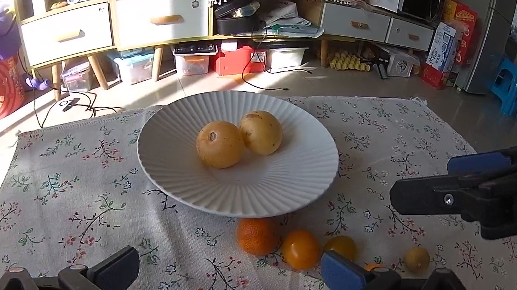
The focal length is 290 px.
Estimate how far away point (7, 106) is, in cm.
90.8
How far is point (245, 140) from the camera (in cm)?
29.2
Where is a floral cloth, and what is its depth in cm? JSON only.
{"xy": [86, 200], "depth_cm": 25.6}
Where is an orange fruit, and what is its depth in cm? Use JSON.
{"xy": [300, 249], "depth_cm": 21.6}
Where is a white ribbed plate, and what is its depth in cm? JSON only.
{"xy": [178, 173], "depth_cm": 26.0}
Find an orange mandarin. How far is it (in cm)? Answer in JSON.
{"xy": [257, 236], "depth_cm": 21.6}
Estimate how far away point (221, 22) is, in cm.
98.1
